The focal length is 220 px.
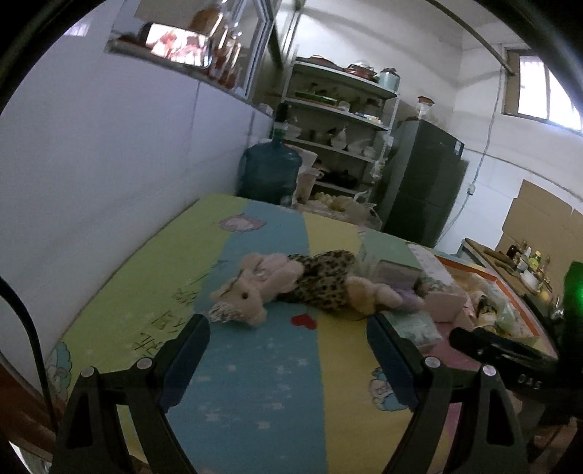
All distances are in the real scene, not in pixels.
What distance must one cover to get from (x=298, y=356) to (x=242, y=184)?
93.4 centimetres

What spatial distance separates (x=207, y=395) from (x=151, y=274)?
163 mm

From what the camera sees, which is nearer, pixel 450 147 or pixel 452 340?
pixel 452 340

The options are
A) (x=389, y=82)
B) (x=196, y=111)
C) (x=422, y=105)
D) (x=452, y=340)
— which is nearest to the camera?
(x=452, y=340)

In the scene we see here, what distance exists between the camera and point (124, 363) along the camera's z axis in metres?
0.131

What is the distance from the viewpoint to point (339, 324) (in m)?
0.231

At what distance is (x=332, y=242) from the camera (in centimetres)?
40.1

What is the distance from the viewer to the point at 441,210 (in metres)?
1.815

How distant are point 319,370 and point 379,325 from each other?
10.6 cm

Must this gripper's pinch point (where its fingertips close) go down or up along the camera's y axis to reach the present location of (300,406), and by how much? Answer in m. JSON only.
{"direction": "down", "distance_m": 0.084}

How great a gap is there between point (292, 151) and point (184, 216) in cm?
73.0

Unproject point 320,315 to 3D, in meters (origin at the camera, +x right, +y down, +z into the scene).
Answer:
(0.034, 0.067, 0.237)

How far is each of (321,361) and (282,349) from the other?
0.123 ft

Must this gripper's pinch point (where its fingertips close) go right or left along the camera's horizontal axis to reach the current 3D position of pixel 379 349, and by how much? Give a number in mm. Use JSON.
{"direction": "right", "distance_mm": 42}

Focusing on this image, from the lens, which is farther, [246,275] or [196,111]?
[196,111]

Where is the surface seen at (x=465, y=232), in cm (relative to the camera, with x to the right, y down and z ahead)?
(164.8, -20.4, 161.9)

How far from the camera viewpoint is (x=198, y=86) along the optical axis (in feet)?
1.001

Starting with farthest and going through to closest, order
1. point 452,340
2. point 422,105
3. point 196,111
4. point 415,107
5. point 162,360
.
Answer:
point 415,107, point 422,105, point 196,111, point 452,340, point 162,360

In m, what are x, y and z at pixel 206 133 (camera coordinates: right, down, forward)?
(-0.189, -0.275, 0.430)

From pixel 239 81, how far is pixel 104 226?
103.3cm

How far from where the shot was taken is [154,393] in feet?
0.175

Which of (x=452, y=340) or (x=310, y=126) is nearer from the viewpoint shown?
(x=452, y=340)

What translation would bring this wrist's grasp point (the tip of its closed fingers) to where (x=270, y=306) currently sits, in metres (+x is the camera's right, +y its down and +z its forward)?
(-0.020, 0.020, 0.104)

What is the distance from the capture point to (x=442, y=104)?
5.494ft

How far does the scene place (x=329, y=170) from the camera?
6.421 feet

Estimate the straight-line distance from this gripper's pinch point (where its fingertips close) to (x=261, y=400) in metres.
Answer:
0.081

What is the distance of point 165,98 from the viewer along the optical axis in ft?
0.743
